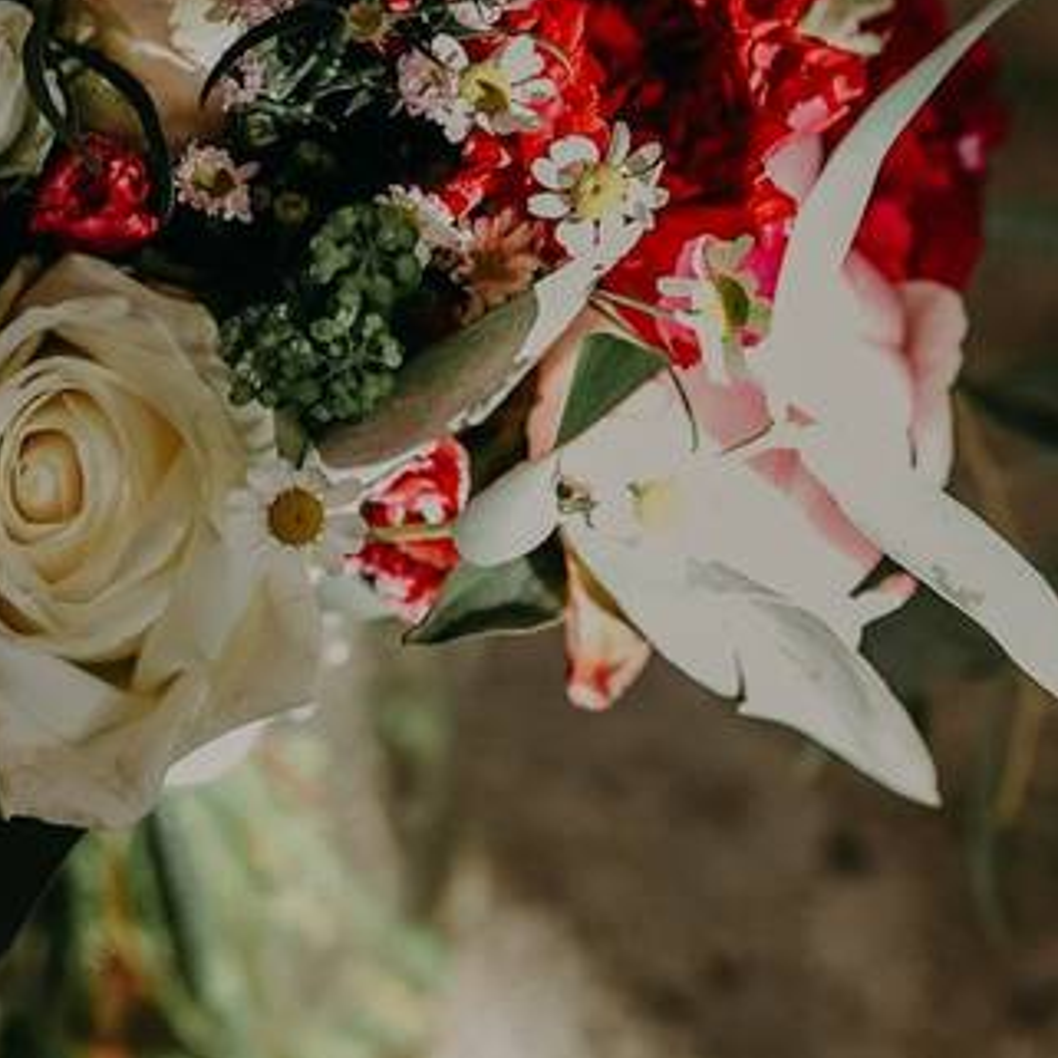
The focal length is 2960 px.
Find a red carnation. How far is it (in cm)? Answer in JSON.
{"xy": [706, 47], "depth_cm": 39.5}
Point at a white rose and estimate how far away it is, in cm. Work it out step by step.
Location: (110, 552)
Edge pixels: (90, 262), (123, 822)
Size in the image = sqrt((123 - 90)^2 + (822 - 262)^2) = 561 px
Physical size ≈ 7.4 cm
Depth = focal length * physical size / size in the image = 2960 * 7.4 / 561 = 39.0 cm
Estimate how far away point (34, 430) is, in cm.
38.9
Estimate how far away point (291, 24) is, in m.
0.395
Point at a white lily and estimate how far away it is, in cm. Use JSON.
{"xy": [842, 463], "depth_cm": 39.4}
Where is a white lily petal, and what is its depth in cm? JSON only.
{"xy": [855, 186], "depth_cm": 38.3}
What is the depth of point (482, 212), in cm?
39.9
